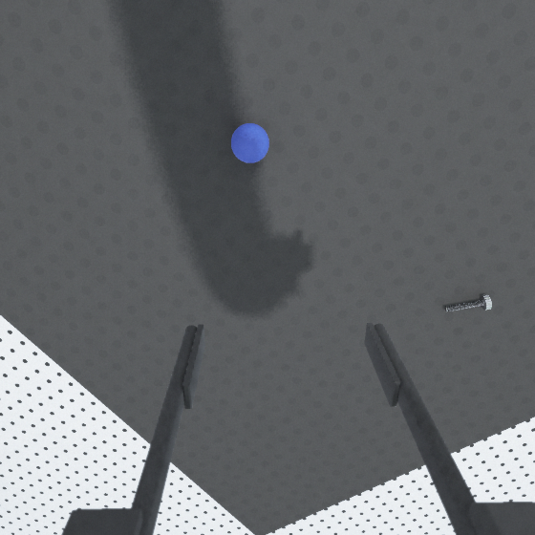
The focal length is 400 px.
<question>Which one is less far from the gripper tips: the bolt or the ball?</question>
<answer>The ball</answer>
<question>Robot, how far up or down in your own frame do you need to shift to line up with the point at (x=262, y=42), in mm?</question>
<answer>134 mm up</answer>
<question>How far should I advance the hand so its fingertips are level with the point at (x=85, y=273), in mm?</question>
<answer>321 mm</answer>
<question>Check the distance from my fingertips to the point at (x=434, y=79). Report lengths in mm.</question>
<answer>362 mm</answer>
<question>how far in front of the tool tip is the point at (x=262, y=42), along the approach
Report lengths in mm.</question>
<answer>311 mm</answer>
<question>L/R offset to the point at (x=262, y=42) from the tips, in mm?</question>
<answer>7 mm left</answer>
<question>How far should you strafe to line up with the point at (x=85, y=273), in mm?</question>
<answer>233 mm left</answer>
